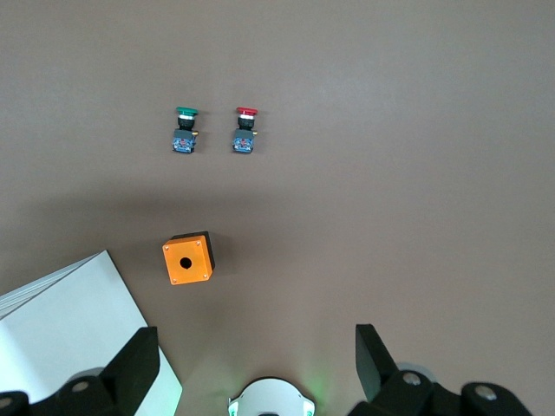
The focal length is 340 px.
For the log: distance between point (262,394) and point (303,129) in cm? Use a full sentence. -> Measured in 3D, the distance from point (262,394) to point (303,129) is 54.5 centimetres.
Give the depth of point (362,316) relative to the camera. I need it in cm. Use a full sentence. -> Point (362,316) appears at a camera distance of 69.5 centimetres.
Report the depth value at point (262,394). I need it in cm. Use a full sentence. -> From where the picture was taken, point (262,394) is about 69.5 centimetres away.
